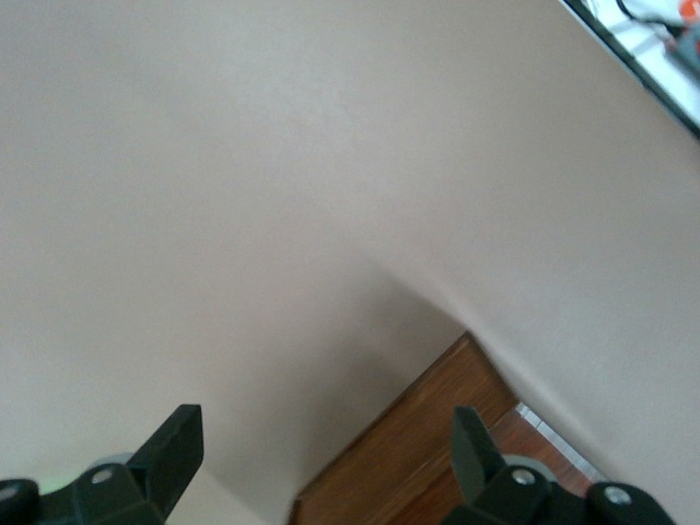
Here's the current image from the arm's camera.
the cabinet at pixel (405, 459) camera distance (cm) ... 42.6
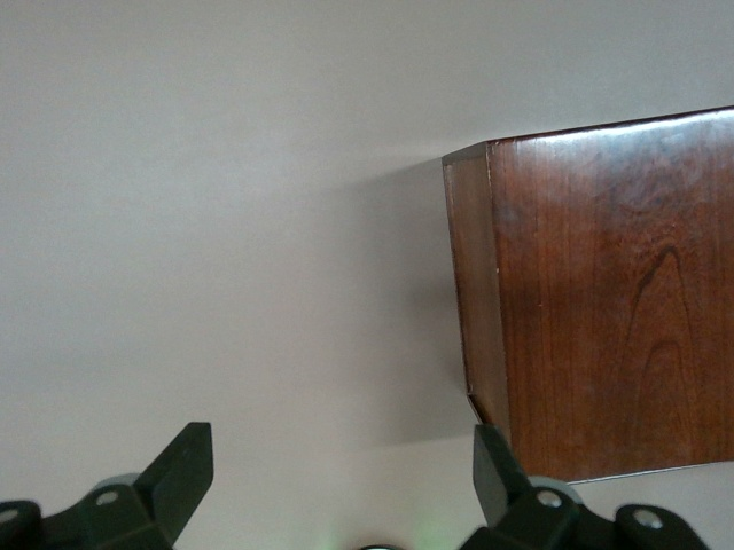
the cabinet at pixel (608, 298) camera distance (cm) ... 40.7
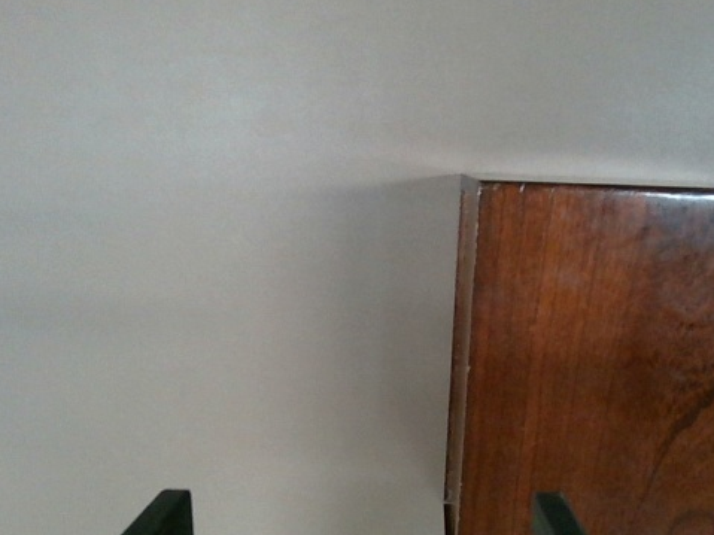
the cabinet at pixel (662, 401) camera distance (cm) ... 33.7
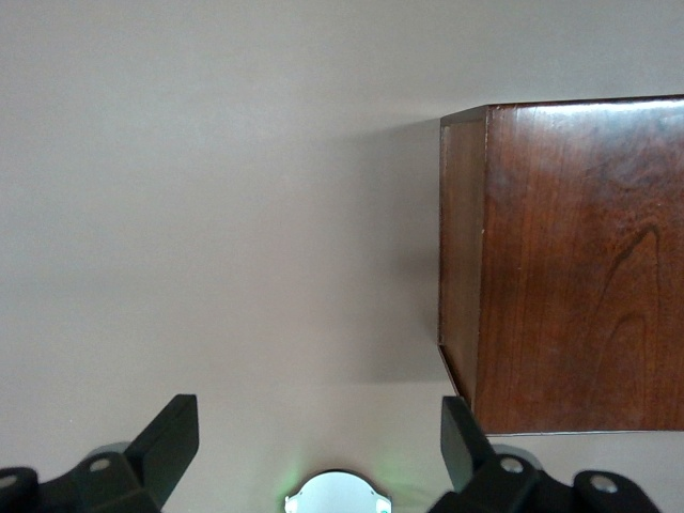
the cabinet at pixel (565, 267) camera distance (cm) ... 39.9
